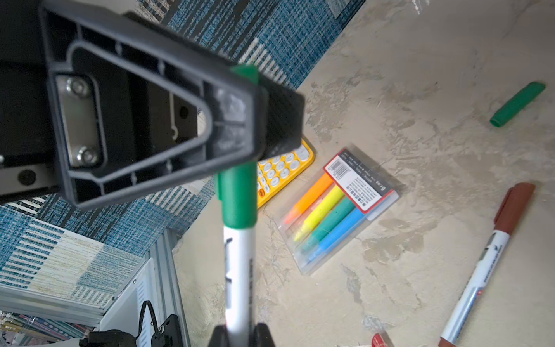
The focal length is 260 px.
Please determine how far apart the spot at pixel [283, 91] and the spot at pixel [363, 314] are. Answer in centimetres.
26.3 cm

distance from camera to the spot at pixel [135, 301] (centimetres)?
54.1 cm

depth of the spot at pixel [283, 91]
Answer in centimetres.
7.6 cm

